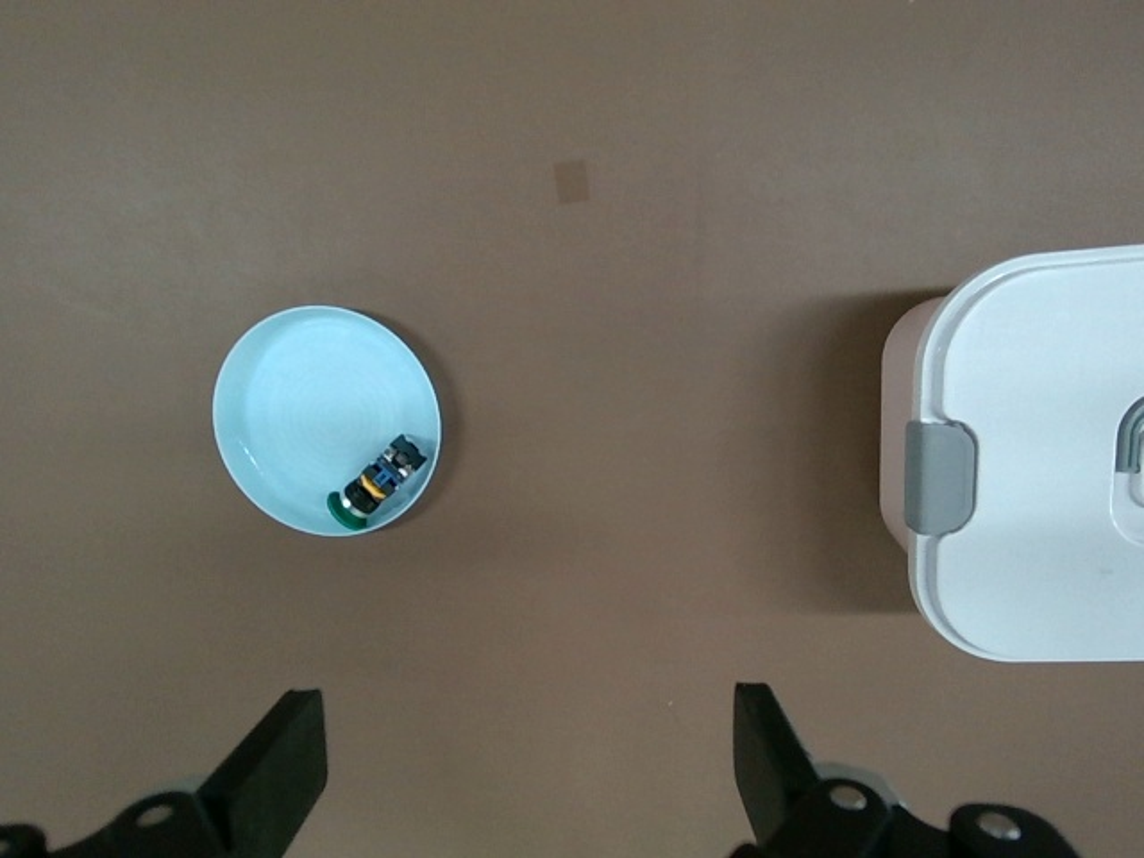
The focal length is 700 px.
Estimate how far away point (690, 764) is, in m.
0.601
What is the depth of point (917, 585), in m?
0.405
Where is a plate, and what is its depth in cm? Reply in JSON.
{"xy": [319, 385], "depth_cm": 55.7}
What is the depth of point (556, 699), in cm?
59.8
